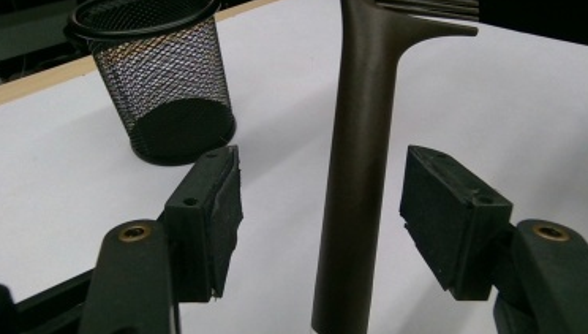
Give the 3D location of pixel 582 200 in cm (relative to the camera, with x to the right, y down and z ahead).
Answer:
(18.5, 2.1, 21.4)

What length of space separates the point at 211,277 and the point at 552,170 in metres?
0.255

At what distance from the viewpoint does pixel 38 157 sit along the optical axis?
0.266 m

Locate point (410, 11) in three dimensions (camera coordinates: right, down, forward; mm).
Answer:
(36, -48, 107)

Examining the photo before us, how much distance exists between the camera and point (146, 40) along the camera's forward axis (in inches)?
7.51

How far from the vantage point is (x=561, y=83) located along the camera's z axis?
32.1 cm

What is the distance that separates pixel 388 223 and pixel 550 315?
0.515ft

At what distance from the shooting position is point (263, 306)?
17.1 centimetres

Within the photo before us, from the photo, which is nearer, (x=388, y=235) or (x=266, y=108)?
(x=388, y=235)

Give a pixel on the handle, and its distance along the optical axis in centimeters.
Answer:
[356,179], 10.1 centimeters

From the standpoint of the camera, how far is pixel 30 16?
1.340 m

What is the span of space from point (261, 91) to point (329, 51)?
108mm

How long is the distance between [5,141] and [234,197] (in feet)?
0.946

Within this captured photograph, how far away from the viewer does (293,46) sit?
0.397 m

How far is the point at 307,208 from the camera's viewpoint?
0.713 ft

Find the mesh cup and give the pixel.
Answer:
(162, 78)

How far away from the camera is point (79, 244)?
0.204 metres

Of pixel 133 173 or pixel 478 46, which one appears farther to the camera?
pixel 478 46

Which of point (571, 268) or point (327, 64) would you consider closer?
point (571, 268)
